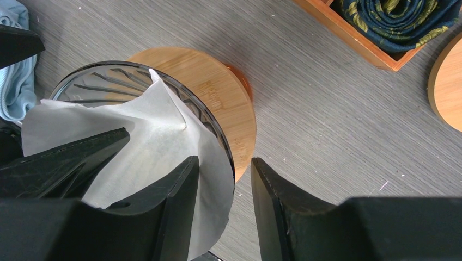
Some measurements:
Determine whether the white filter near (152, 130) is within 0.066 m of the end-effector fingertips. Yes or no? Yes.
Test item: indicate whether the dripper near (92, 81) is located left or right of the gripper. Left.
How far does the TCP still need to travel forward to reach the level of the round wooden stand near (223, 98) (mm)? Approximately 37 mm.
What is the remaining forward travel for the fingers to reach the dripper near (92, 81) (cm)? Approximately 1.1 cm.
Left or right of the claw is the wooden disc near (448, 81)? Right.
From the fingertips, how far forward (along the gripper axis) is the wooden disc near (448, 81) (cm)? Approximately 10.0 cm.
